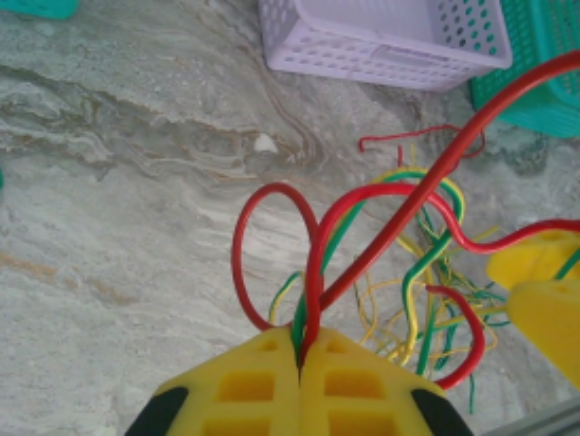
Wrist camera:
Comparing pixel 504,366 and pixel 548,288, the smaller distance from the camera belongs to pixel 548,288.
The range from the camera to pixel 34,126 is 9 in.
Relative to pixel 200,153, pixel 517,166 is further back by 7 in.
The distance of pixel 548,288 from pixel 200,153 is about 10 in.
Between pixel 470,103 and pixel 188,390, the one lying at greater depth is pixel 470,103.
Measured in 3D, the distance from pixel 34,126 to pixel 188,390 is 10 in.
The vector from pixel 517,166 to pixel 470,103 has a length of 4 in.
